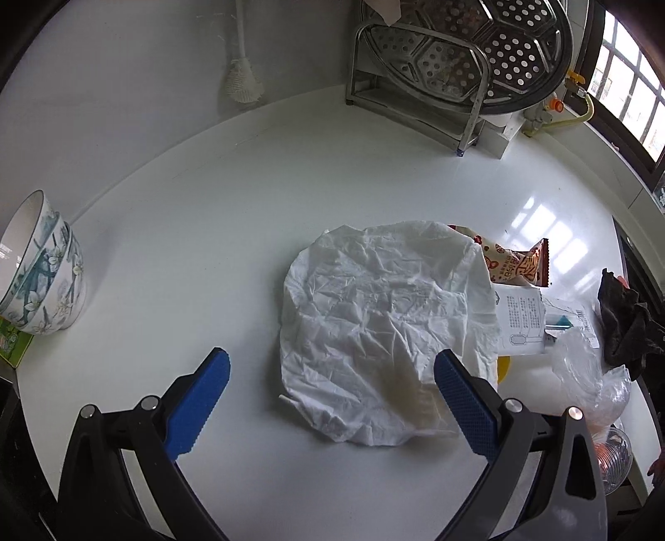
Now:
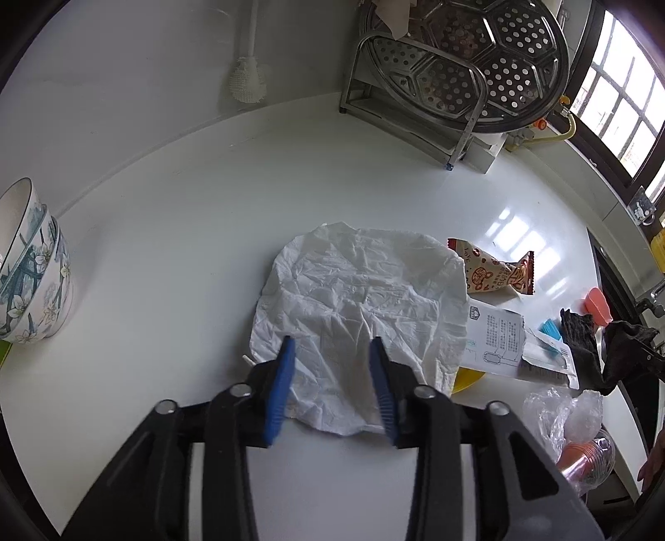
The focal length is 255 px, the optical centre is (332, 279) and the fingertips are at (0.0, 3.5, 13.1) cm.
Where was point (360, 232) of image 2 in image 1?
[367, 232]
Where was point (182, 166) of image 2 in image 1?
[186, 169]
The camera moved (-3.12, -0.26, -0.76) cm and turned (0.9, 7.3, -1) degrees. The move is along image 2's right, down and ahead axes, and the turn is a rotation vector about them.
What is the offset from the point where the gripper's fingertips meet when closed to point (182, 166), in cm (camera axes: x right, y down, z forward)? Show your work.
Same point in image 1: (186, 169)
Lens distortion: significant, but it mostly cancels in the depth
With the camera's turn undone = (186, 169) rotated by (-0.9, -7.3, 1) degrees = (143, 161)
Disparity in x = 143 − 182 = -39 px
Pixels from centre = 143 − 332 = -189 px
Depth = (focal length × move right − pixels from centre × move ahead) / disparity = (255 × (-3.12) − (-189) × (-0.76)) / (-39) = (-795.6 − 143.64) / (-39) = -939.24 / (-39) = 24.1 cm
Right of the camera ≈ -17.7 cm
Down from the camera ≈ -13.3 cm
From the fingertips = (right, down, depth) − fingertips = (-17.7, -13.3, 24.1) − (0.0, 3.5, 13.1) = (-17.7, -16.8, 11.0) cm
Is that point where the fingertips would close? no
